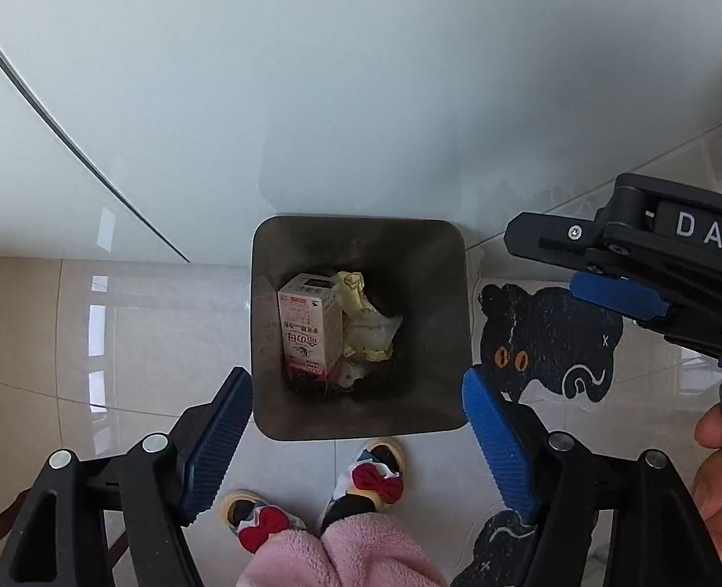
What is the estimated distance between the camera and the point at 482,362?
0.723 metres

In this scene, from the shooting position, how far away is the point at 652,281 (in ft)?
0.277

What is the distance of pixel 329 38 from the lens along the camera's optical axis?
110 mm

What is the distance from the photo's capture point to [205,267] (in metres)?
0.607

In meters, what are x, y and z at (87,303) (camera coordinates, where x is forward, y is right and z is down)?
(0.542, -0.527, 0.024)

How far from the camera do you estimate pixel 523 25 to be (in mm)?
94

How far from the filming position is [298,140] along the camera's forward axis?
0.623 feet

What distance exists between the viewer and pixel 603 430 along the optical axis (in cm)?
80.2

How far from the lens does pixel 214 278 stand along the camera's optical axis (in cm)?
60.9

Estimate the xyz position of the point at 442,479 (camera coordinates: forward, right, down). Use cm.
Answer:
(67.3, 17.2, 39.8)

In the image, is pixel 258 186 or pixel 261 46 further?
pixel 258 186

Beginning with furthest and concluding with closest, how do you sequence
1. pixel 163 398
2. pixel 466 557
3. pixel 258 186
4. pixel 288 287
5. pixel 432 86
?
pixel 466 557, pixel 163 398, pixel 288 287, pixel 258 186, pixel 432 86

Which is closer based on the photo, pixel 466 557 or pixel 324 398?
pixel 324 398

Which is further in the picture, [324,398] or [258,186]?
[324,398]

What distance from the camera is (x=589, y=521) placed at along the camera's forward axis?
0.155 feet

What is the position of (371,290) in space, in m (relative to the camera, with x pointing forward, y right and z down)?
(0.476, 0.014, -0.004)

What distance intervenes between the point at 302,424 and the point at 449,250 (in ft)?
0.720

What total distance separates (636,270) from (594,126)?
0.377ft

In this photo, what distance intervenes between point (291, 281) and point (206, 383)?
317mm

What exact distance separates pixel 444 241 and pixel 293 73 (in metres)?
0.247

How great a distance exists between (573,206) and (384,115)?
8.09 inches

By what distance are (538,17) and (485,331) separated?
0.699 meters

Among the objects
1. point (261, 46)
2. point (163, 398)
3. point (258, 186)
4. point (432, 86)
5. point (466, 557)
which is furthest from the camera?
point (466, 557)
